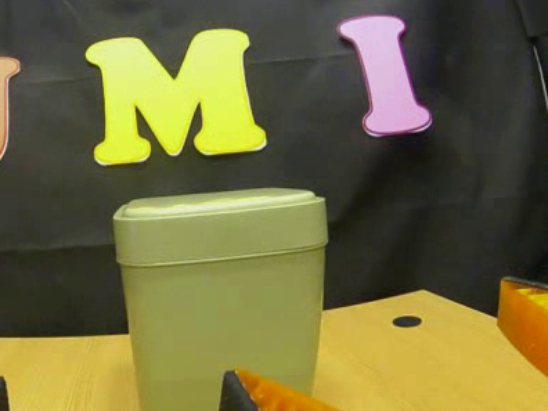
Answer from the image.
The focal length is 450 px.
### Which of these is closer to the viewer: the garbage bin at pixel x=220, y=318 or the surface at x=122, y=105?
the garbage bin at pixel x=220, y=318

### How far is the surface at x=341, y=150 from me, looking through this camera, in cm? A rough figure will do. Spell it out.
eighty-six centimetres

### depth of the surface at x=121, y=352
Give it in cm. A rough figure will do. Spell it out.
sixty-four centimetres

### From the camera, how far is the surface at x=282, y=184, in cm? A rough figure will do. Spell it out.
eighty-five centimetres

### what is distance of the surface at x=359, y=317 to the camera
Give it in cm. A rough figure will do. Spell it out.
eighty centimetres

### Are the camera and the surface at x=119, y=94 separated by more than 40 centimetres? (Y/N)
Y

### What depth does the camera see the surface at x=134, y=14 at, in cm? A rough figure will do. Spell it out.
eighty centimetres

